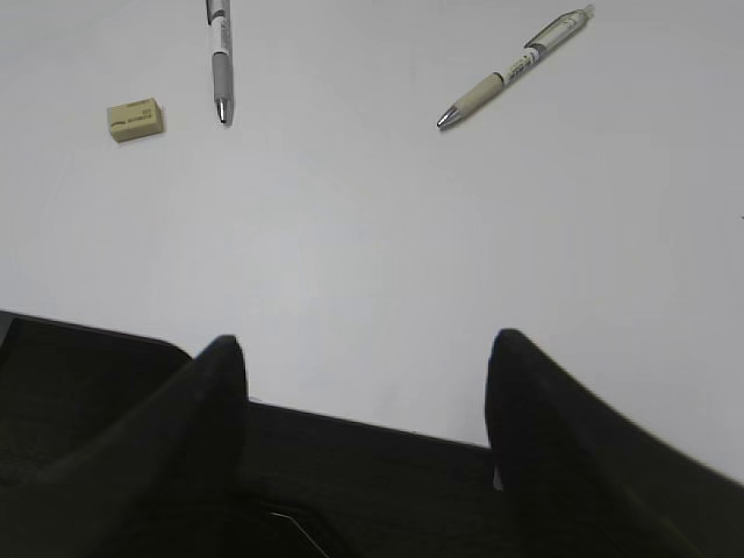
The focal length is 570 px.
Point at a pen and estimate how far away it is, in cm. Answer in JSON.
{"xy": [574, 20], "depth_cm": 39.7}
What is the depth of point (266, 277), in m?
0.344
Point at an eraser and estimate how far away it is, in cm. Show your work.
Pixel: (137, 119)
Endpoints: (110, 126), (160, 114)
Size in the image = √((160 - 110)² + (126 - 114)²) = 51 px
Actual size ≈ 3.4 cm
Depth = focal length · actual size / size in the image = 570 · 3.4 / 51 = 38.0 cm
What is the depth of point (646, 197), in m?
0.352
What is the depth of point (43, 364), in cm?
105.5
